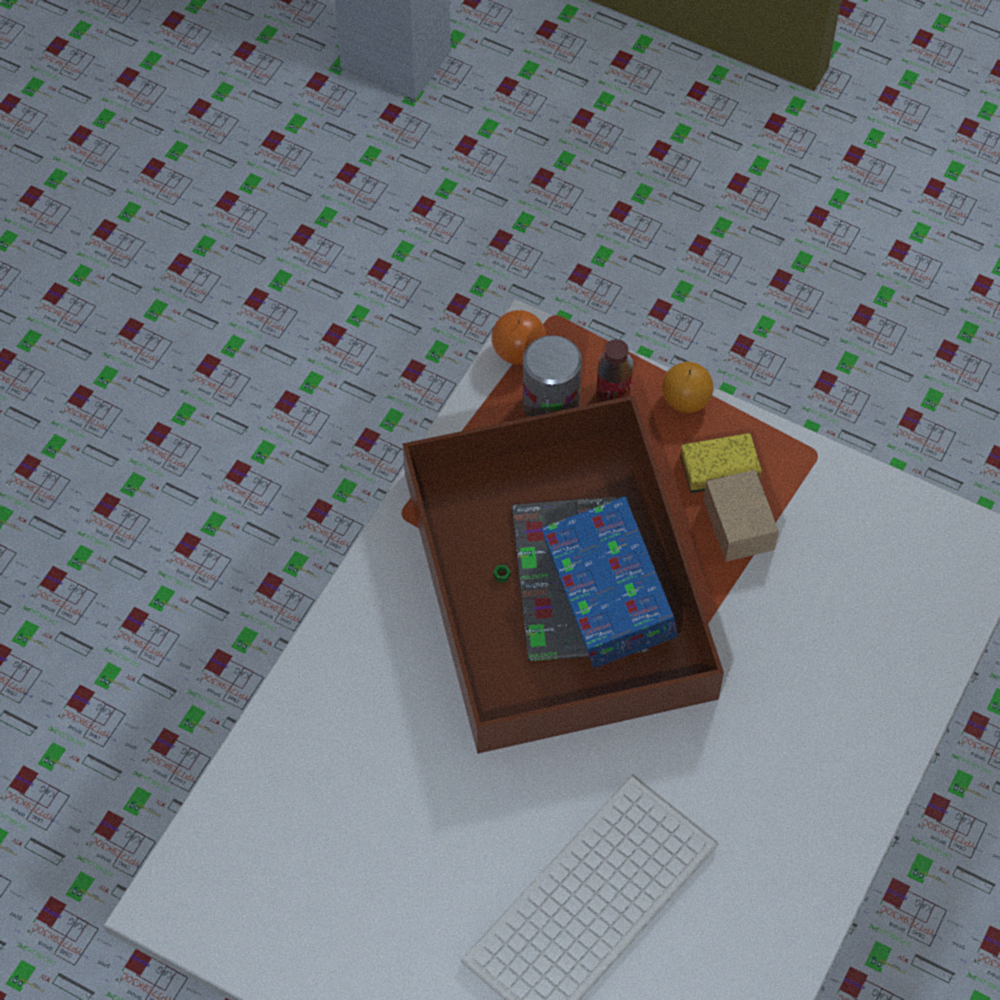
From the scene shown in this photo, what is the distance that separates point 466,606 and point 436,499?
15.8cm

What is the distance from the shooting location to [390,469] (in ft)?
13.069

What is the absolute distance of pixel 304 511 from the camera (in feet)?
12.930

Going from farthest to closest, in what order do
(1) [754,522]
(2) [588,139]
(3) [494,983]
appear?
(2) [588,139] > (1) [754,522] > (3) [494,983]

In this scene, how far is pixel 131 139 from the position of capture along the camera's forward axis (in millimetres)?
4350

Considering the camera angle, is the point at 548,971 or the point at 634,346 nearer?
the point at 548,971

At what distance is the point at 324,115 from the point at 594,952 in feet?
7.291

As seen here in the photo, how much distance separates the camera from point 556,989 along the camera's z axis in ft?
8.438

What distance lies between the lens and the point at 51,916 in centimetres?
357.5

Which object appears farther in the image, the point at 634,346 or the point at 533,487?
the point at 634,346

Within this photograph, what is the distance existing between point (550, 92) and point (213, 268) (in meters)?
0.748

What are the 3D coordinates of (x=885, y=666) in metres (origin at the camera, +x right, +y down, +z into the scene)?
(0.470, 0.203, 2.793)

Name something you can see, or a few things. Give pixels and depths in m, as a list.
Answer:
- box (610, 582): 2.756 m
- sponge (718, 459): 2.910 m

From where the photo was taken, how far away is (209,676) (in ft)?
12.413

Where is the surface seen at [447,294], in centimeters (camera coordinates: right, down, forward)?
(-9.5, -37.4, 417.0)

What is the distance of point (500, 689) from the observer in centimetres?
277.3

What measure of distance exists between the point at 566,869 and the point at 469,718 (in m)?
0.221

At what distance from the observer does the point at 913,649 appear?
9.200ft
